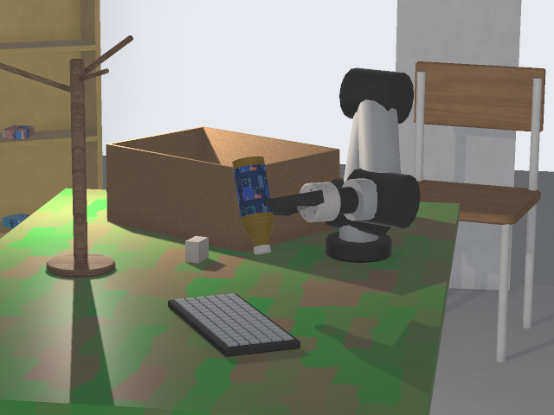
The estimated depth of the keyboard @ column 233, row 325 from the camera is 2.70 m.
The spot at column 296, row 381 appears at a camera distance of 2.47 m.
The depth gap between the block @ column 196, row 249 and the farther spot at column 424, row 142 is 2.48 m.
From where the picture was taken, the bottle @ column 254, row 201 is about 2.89 m away.
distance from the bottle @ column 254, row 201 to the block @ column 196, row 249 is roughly 0.30 m
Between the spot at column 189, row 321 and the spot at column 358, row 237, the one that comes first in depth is the spot at column 189, row 321.
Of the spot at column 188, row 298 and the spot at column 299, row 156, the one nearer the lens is the spot at column 188, row 298.
